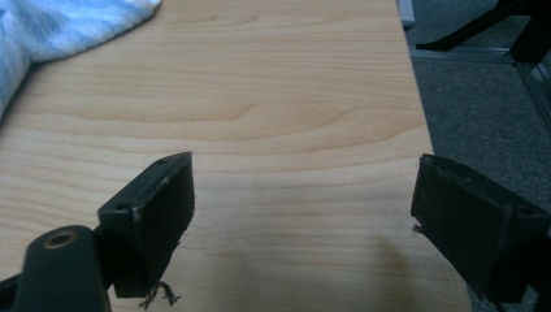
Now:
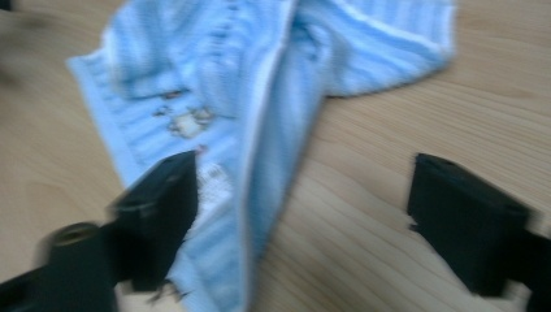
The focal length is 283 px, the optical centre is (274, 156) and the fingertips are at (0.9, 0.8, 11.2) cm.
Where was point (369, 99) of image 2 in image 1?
[88, 53]
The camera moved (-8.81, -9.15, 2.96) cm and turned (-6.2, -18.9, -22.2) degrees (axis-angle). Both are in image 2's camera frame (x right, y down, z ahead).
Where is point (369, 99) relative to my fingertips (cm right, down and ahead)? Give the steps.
Same point in image 1: (88, 53)
Lens distortion: small
Corrected for the turn = (88, 53) rotated by (6.2, 18.9, 22.2) degrees = (245, -10)
Parallax in x = 245 − 369 = -124 px
Pixels from centre = 245 − 274 = -29 px
Depth = (focal length × move right − pixels from centre × move ahead) ÷ parallax = (283 × (-8.81) − (-29) × 2.96) ÷ (-124) = (-2493.23 − (-85.84)) ÷ (-124) = -2407.39 ÷ (-124) = 19.4 cm
Right of the camera = (x − centre x) × depth ÷ focal length = (369 − 274) × 19.4 ÷ 283 = 6.5 cm
Down from the camera = (y − centre y) × depth ÷ focal length = (99 − 156) × 19.4 ÷ 283 = -3.9 cm
From the fingertips = (right, down, depth) − fingertips = (6.5, -3.9, 19.4) − (0.9, 0.8, 11.2) = (5.6, -4.7, 8.2) cm
Is that point where the fingertips would close? no
